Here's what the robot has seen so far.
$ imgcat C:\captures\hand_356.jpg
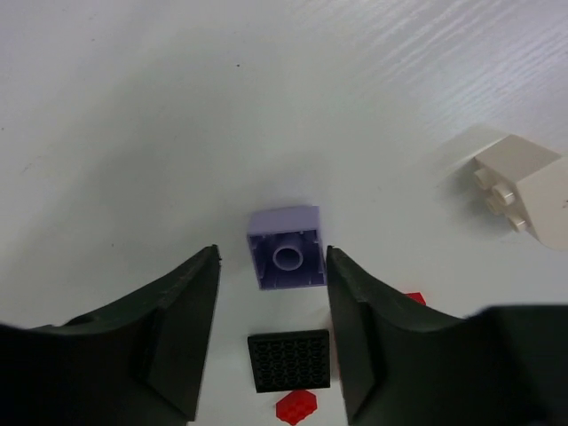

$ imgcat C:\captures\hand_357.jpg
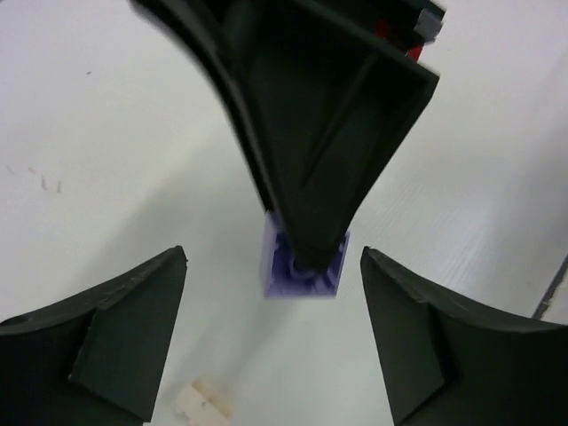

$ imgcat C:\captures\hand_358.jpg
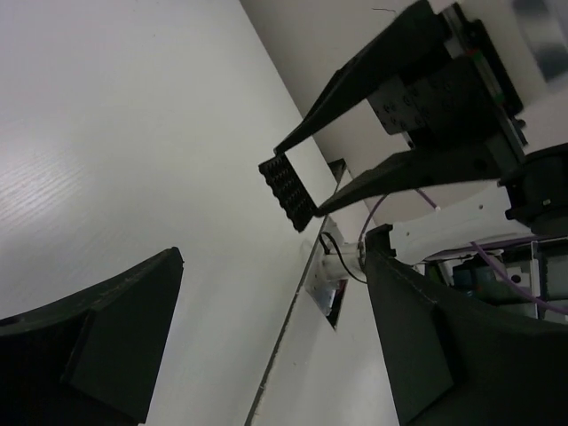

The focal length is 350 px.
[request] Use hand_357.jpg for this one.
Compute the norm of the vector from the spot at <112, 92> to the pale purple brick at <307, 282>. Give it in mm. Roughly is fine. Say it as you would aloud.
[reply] Three hundred sixty-seven millimetres.
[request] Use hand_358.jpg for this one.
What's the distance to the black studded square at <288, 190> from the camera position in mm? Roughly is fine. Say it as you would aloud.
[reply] Two hundred twenty-three millimetres.
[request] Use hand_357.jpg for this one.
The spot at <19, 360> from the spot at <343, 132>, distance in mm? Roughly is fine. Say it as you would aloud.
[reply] One hundred three millimetres.
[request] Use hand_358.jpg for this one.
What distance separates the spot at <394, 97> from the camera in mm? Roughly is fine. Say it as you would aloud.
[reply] Two hundred twenty-four millimetres.
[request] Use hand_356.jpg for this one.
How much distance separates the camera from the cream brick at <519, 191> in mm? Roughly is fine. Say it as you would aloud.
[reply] One hundred thirty-two millimetres.
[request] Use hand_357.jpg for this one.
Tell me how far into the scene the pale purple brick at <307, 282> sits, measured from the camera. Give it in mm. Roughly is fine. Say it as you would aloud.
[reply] One hundred forty-two millimetres.
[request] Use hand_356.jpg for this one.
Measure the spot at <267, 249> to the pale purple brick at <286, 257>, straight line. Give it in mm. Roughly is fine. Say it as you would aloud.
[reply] Nine millimetres.
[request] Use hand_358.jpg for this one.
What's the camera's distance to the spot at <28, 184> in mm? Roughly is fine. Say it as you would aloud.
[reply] Two hundred ninety-four millimetres.
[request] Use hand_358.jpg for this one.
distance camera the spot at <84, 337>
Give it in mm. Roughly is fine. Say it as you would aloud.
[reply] Seventy-nine millimetres.
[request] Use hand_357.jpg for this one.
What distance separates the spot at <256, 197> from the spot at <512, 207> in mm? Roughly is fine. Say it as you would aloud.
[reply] Two hundred eighty-one millimetres.
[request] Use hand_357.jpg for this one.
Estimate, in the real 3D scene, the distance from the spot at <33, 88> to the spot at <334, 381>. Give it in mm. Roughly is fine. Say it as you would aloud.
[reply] Four hundred fifty-four millimetres.
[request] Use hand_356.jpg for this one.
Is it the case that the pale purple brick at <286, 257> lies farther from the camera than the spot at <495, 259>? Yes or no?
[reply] No.
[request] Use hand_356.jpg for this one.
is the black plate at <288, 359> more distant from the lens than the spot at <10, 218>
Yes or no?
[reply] Yes.
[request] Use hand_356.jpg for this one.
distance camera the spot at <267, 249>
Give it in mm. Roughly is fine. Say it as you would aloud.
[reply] One hundred forty-nine millimetres.
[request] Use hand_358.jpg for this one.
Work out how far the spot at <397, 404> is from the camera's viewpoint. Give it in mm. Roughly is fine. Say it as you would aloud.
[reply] One hundred ten millimetres.
